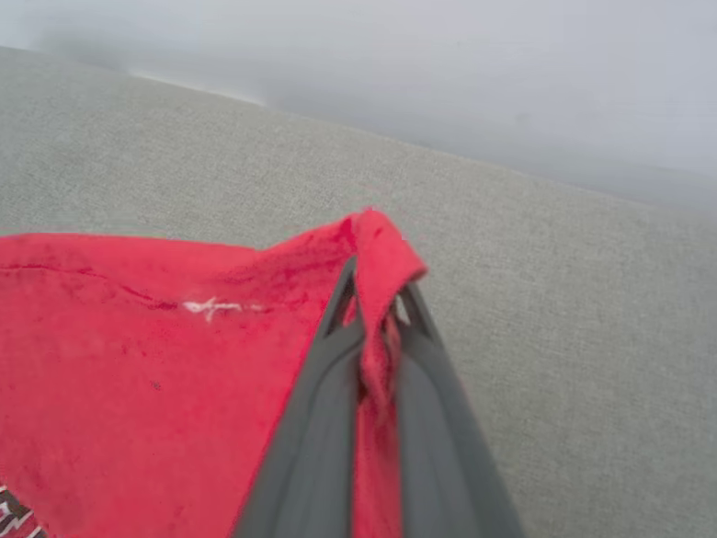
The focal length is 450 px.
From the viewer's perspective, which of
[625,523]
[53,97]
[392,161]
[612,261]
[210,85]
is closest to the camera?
[625,523]

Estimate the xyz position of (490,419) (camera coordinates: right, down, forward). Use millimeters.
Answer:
(79, 90, 272)

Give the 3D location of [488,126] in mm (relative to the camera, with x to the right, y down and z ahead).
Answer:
(158, -173, 532)

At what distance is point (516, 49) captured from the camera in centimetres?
43.6

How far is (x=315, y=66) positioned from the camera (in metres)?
0.55

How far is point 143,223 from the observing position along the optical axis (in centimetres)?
35.1

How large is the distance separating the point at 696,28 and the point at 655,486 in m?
0.37

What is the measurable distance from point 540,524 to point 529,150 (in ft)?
1.39

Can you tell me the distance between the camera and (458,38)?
0.45 metres

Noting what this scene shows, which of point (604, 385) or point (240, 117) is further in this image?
point (240, 117)

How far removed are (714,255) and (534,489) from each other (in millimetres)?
235

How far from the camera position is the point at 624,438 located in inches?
10.41

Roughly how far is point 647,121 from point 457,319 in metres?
0.33

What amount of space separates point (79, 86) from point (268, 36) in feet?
0.72

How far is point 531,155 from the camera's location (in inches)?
21.39

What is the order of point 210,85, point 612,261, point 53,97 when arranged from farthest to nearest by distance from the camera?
point 210,85 > point 53,97 > point 612,261

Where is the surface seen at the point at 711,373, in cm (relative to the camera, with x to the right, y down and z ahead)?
(22.9, 6.8, 28.2)

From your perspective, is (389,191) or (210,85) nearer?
(389,191)

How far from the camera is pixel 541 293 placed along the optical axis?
1.021ft

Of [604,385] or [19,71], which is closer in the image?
[604,385]

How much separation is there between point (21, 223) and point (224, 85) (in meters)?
0.38

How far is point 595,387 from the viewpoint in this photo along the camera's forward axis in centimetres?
27.9

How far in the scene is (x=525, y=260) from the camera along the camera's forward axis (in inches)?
12.84
